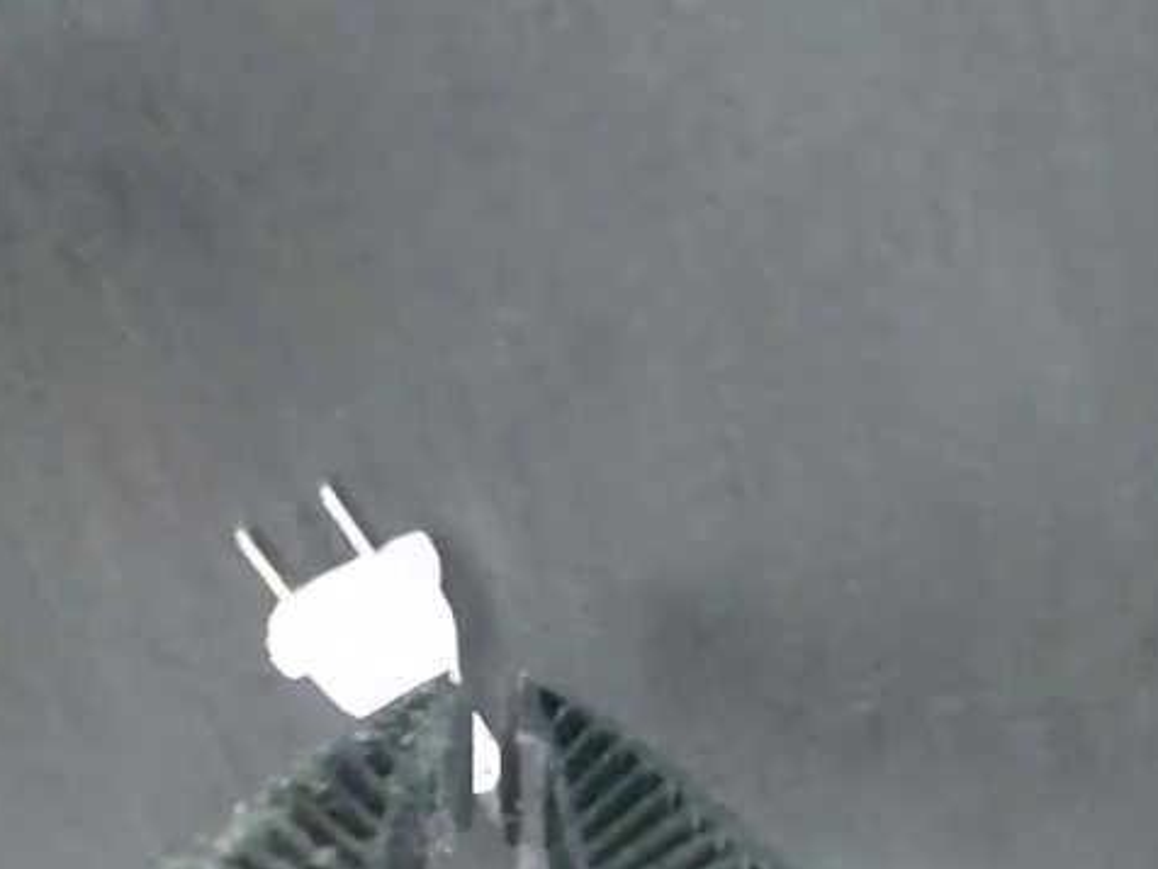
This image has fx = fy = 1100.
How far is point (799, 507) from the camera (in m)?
0.147
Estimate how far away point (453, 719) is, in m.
0.119
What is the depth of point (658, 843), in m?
0.101
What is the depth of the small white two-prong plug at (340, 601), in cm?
15.9
